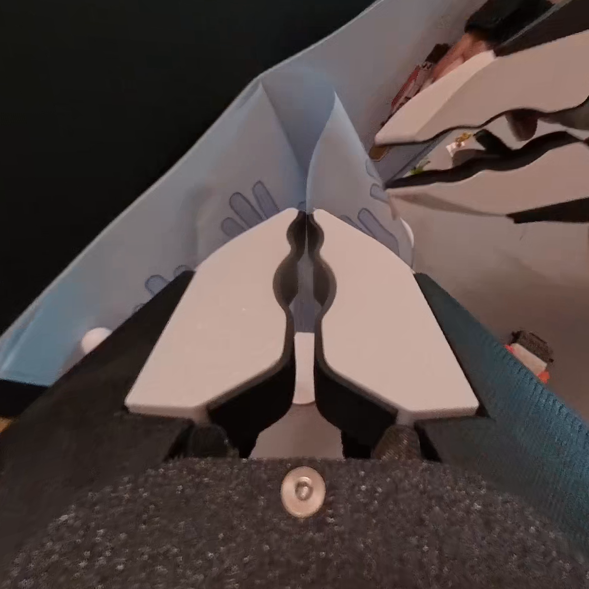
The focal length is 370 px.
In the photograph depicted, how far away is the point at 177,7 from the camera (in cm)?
10.4

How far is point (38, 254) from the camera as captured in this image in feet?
0.375

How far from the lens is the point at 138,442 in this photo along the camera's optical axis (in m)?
0.063

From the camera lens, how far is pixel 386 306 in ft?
0.281

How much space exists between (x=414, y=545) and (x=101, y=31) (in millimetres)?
133

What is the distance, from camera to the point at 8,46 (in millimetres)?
85

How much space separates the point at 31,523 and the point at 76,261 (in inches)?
3.41

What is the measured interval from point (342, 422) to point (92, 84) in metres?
0.112

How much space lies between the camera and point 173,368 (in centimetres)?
7.4

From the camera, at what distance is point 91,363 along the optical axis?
7.4 centimetres

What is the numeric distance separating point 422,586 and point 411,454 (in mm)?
17

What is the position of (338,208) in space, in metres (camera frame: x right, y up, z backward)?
(0.019, 0.037, -0.148)

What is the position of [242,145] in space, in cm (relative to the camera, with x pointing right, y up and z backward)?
(-2.1, 6.0, -14.0)

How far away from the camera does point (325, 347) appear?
0.077 metres

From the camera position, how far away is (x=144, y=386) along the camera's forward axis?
7.1cm

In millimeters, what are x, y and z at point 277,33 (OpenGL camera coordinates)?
(-7, 105, -133)
